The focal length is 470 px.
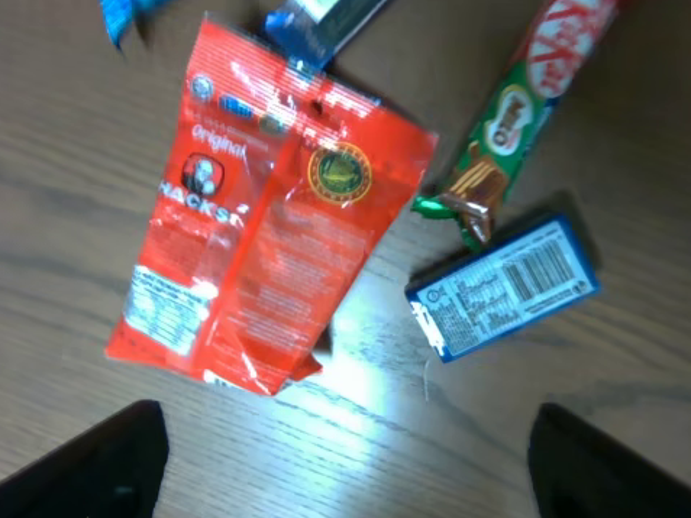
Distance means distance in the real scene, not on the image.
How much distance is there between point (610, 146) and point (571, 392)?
0.12m

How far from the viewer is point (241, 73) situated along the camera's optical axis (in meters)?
0.20

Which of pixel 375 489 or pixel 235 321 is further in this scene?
pixel 375 489

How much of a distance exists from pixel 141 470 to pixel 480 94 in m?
0.20

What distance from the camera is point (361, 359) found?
0.25 m

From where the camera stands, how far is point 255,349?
8.21 inches

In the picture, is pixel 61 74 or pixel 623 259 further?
pixel 61 74

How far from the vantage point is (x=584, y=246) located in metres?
0.22

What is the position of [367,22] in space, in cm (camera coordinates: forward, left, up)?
(21.3, -1.0, 10.7)

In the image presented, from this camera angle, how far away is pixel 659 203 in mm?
209

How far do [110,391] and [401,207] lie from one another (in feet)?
0.67

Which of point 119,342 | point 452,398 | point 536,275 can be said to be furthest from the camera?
point 452,398

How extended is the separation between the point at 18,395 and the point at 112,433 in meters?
0.28

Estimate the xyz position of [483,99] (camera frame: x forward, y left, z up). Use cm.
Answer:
(21.2, -6.2, 7.2)

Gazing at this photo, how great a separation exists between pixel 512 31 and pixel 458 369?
0.16m

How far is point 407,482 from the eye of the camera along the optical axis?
26.0 centimetres

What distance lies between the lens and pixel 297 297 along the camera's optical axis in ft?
0.68

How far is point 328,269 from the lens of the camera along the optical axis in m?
0.21

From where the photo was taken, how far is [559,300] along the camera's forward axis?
0.20m

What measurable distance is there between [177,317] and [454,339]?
4.92 inches

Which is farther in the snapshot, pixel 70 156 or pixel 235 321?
pixel 70 156

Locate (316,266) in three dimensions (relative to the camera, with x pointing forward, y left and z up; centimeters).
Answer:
(20.8, 1.3, -0.4)

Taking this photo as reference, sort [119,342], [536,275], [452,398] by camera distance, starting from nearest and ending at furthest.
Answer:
[536,275]
[119,342]
[452,398]
